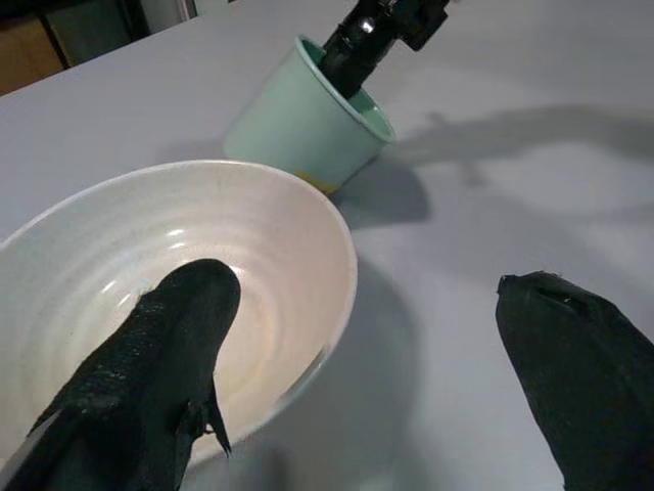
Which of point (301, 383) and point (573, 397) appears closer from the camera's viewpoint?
point (573, 397)

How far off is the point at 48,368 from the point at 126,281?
0.167 ft

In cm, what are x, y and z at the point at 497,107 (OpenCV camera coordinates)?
(14.8, -12.1, 37.0)

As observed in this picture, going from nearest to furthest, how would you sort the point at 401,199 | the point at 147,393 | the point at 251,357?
the point at 147,393 < the point at 251,357 < the point at 401,199

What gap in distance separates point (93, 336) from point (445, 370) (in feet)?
0.537

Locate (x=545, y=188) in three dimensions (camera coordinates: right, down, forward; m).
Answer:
(0.149, -0.039, 0.289)

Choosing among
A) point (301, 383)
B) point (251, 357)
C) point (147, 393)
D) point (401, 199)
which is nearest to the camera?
point (147, 393)

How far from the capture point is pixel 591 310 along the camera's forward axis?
73 millimetres

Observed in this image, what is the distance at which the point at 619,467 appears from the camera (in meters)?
0.063

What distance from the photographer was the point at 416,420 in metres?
0.177

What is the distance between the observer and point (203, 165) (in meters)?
0.211

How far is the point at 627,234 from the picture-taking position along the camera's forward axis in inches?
10.21

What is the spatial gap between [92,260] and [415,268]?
0.166 meters

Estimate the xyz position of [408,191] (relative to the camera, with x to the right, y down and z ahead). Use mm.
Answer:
(54, -36, 288)

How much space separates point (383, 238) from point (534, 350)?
0.559ft

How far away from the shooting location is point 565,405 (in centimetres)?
7.5

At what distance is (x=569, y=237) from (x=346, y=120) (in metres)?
0.155

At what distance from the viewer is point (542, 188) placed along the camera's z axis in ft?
0.948

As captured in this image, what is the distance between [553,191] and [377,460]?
0.713 ft

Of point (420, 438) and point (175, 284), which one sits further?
point (420, 438)

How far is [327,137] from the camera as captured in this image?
0.235 metres

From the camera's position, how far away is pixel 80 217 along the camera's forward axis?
19.6cm

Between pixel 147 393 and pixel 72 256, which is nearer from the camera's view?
pixel 147 393
